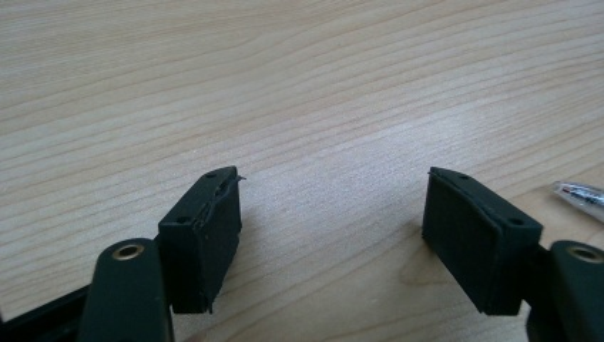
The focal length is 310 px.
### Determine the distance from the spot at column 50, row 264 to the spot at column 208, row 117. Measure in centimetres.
The estimated distance from the spot at column 208, row 117 to the spot at column 50, row 264 is 7.5 cm.

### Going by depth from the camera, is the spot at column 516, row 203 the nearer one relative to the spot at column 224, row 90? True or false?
True.

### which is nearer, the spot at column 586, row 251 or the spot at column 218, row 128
In the comparison between the spot at column 586, row 251 and the spot at column 218, row 128, the closer to the camera is the spot at column 586, row 251.

